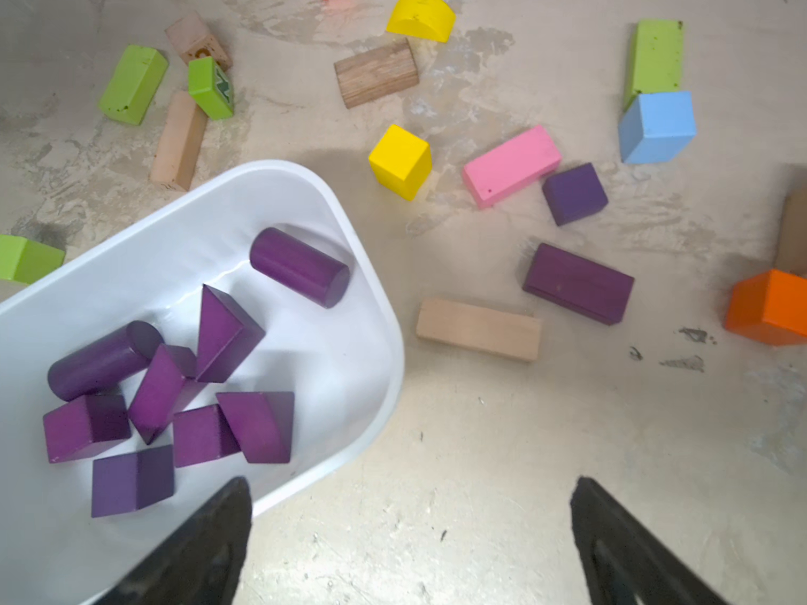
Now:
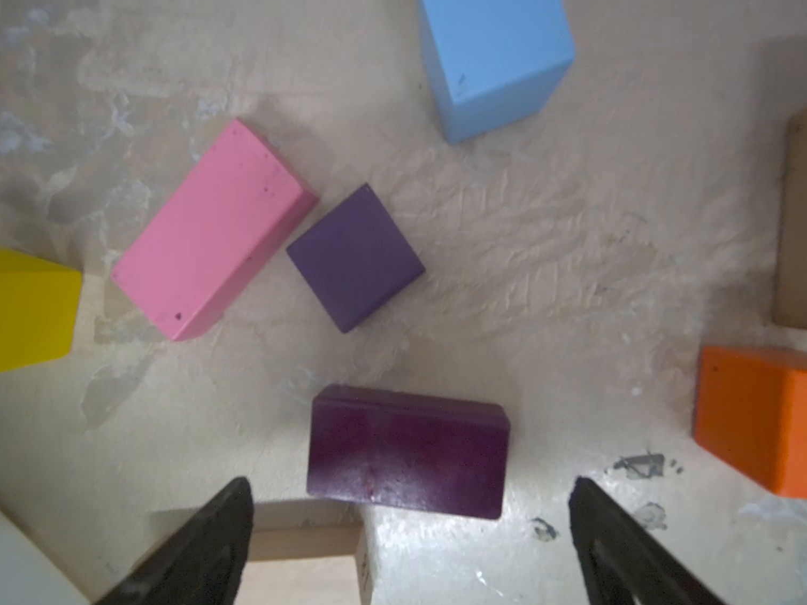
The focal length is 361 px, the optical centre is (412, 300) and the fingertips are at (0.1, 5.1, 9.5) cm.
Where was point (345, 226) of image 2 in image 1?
[577, 176]
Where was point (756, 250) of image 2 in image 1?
[766, 248]
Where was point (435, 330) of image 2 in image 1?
[598, 240]
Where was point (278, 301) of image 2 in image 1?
[523, 206]
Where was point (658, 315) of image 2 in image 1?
[712, 263]
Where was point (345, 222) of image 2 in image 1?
[576, 175]
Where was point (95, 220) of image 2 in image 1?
[445, 150]
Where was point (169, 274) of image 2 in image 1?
[491, 173]
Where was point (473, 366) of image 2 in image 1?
[613, 261]
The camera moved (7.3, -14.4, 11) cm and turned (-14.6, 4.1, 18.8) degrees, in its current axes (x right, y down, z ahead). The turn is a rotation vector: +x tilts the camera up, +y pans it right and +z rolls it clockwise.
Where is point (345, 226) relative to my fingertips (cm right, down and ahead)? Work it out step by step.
In image 1: (577, 176)
Lens distortion: small
Corrected for the turn = (577, 176) rotated by (14.6, -4.1, -18.8) degrees = (499, 16)
Disparity in y = 16 - 226 = -210 px
Pixels from centre = 16 - 300 = -284 px
Depth = (focal length * move down - pixels from centre * move ahead) / disparity = (361 * (-14.4) - (-284) * 11) / (-210) = (-5198.4 - (-3124)) / (-210) = -2074.4 / (-210) = 9.9 cm
Right of the camera = (x - centre x) * depth / focal length = (345 - 412) * 9.9 / 361 = -1.8 cm
Down from the camera = (y - centre y) * depth / focal length = (226 - 300) * 9.9 / 361 = -2.0 cm
Offset = (right, down, depth) - fingertips = (-1.8, -2.0, 9.9) - (0.1, 5.1, 9.5) = (-1.9, -7.1, 0.4) cm
If I closed now, would that point be between the fingertips? no
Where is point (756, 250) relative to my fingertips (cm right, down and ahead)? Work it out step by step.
In image 1: (766, 248)
Lens distortion: small
Corrected for the turn = (766, 248) rotated by (14.6, -4.1, -18.8) degrees = (703, 40)
Disparity in y = 40 - 250 = -210 px
Pixels from centre = 40 - 300 = -260 px
Depth = (focal length * move down - pixels from centre * move ahead) / disparity = (361 * (-14.4) - (-260) * 11) / (-210) = (-5198.4 - (-2860)) / (-210) = -2338.4 / (-210) = 11.1 cm
Right of the camera = (x - centre x) * depth / focal length = (756 - 412) * 11.1 / 361 = 10.6 cm
Down from the camera = (y - centre y) * depth / focal length = (250 - 300) * 11.1 / 361 = -1.5 cm
Offset = (right, down, depth) - fingertips = (10.6, -1.5, 11.1) - (0.1, 5.1, 9.5) = (10.5, -6.6, 1.6) cm
If I closed now, would that point be between the fingertips? no
